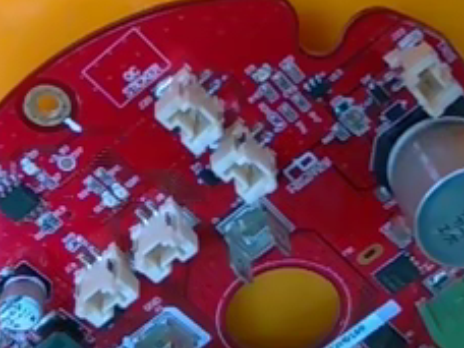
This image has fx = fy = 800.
<question>The white connector @ (198, 119) length, in centimeters?</question>
<answer>Roughly 1 cm.</answer>
<question>How far off is the circuit board @ (80, 155) from whoever took this picture, in centimeters?</question>
<answer>Roughly 11 cm.</answer>
<question>What's the z-distance of the white connector @ (198, 119) from the camera, in centimeters?</question>
<answer>Roughly 11 cm.</answer>
